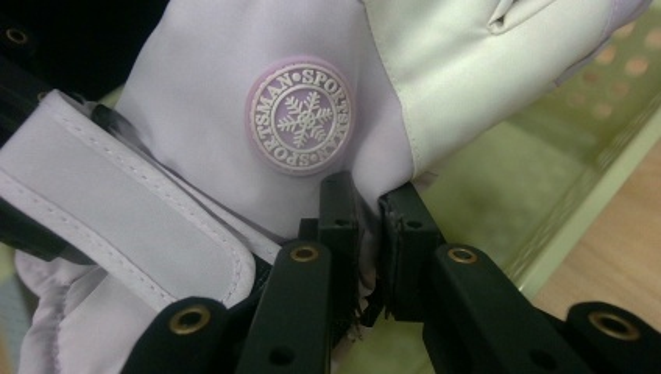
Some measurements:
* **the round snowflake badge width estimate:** 0.029 meters
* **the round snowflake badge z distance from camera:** 0.091 meters
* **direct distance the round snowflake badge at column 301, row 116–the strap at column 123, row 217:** 0.052 meters
